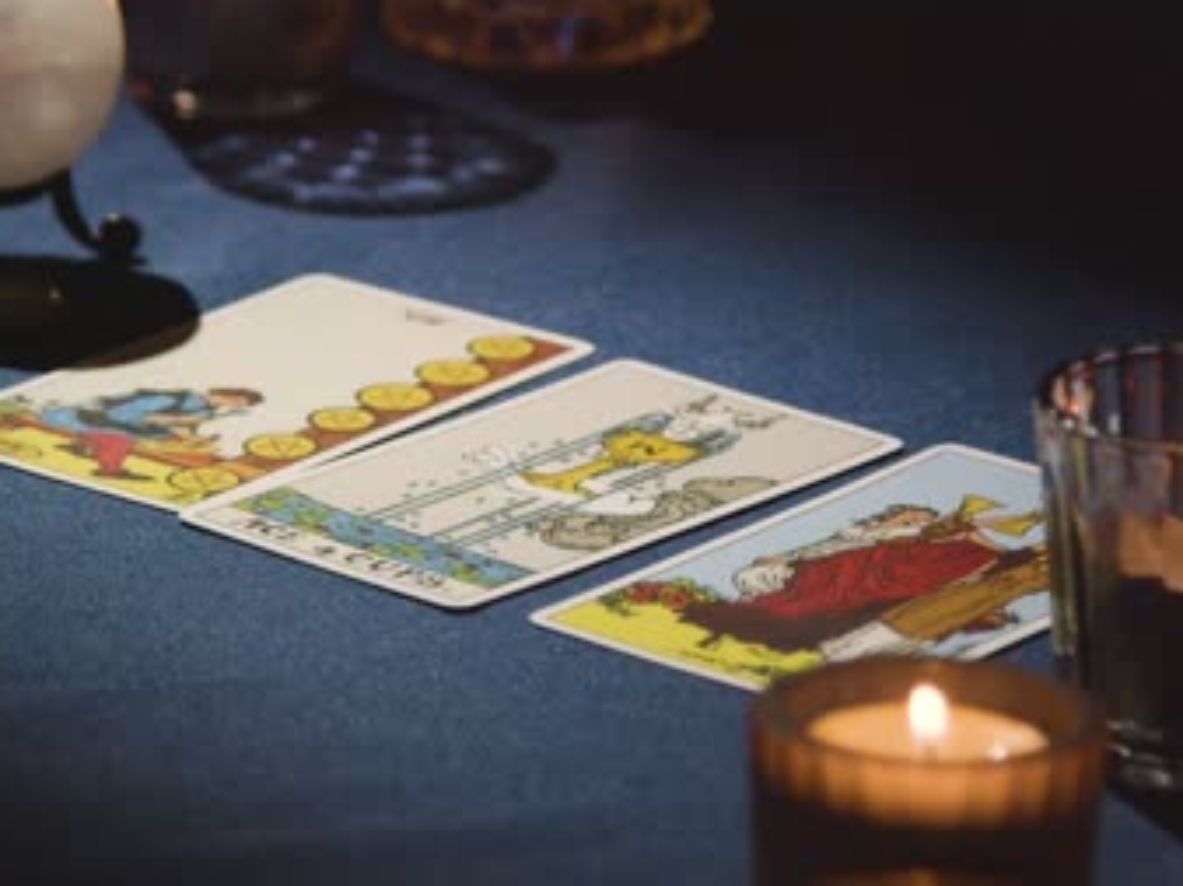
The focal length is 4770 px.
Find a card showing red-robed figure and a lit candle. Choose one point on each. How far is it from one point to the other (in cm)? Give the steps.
Card showing red-robed figure: pixel (845, 579), depth ~ 85.0 cm
Lit candle: pixel (925, 730), depth ~ 71.4 cm
Offset across the image ~ 1.8 cm
Depth offset = 85.0 - 71.4 = 13.6 cm
Straight-line distance = sqrt(offset across the image**2 + depth offset**2) = sqrt(1.8**2 + 13.6**2) = 13.7 cm
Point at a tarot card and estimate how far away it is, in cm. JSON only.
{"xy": [544, 481], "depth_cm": 89.6}
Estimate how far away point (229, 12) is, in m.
1.106
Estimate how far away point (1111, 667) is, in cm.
76.9
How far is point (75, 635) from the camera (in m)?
0.835
